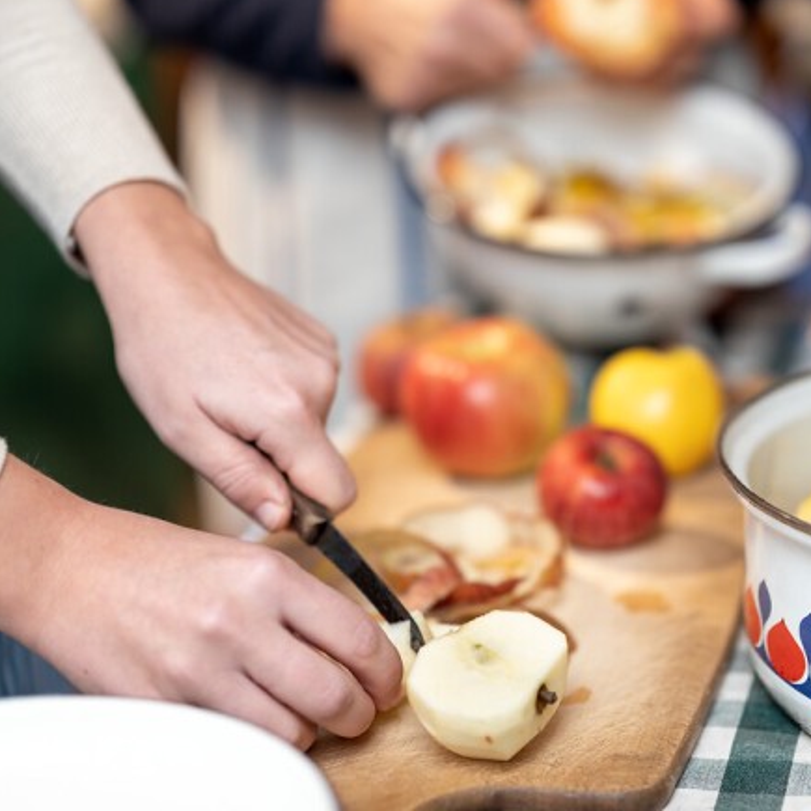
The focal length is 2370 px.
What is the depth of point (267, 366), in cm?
100.1
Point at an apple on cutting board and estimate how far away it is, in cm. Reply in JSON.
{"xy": [485, 681], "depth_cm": 94.5}
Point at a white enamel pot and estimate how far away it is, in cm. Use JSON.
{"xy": [629, 157], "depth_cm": 148.6}
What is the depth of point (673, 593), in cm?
109.7
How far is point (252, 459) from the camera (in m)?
0.996
